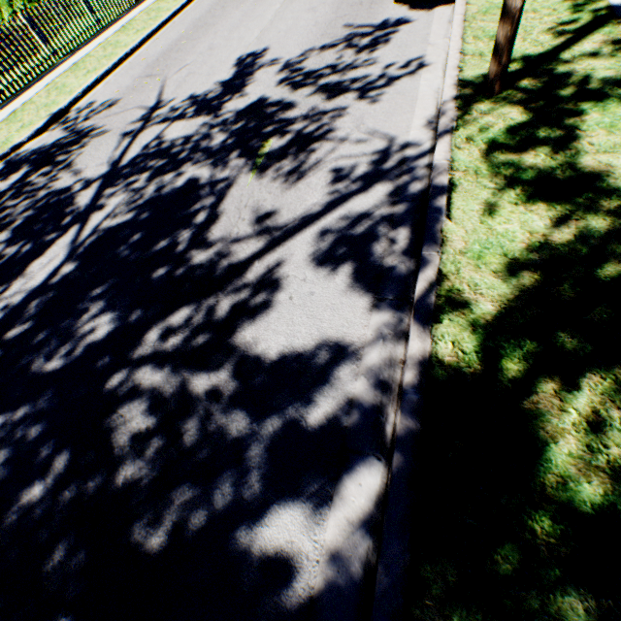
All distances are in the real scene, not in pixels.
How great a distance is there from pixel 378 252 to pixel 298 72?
4841 millimetres

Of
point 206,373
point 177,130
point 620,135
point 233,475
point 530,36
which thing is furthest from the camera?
point 177,130

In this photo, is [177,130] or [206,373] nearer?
[206,373]

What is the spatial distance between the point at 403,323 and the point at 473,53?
4.62 meters

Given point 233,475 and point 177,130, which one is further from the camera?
point 177,130

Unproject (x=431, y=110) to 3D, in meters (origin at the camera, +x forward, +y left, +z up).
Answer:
(4.29, -1.67, 2.77)

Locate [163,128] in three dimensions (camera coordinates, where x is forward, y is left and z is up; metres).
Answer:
(5.90, 2.79, 3.46)

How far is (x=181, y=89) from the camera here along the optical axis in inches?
265

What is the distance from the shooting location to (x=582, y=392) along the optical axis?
2.04m

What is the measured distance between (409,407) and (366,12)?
27.7 feet

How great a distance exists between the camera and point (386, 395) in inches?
95.4

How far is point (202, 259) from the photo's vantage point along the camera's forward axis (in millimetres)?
3713

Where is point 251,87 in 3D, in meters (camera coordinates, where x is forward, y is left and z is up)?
(5.98, 1.13, 4.29)

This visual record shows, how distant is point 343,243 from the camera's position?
336 centimetres

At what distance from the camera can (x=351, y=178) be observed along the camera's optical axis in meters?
3.90

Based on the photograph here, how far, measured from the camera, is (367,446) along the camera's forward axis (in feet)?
7.43

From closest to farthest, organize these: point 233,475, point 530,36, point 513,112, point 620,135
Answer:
point 233,475 → point 620,135 → point 513,112 → point 530,36

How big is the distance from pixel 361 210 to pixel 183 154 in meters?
3.45

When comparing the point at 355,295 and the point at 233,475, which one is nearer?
the point at 233,475

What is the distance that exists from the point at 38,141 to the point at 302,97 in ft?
20.7

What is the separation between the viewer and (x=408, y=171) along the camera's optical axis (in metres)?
3.73

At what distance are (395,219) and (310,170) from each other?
1526 millimetres

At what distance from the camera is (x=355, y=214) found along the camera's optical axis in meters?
3.54
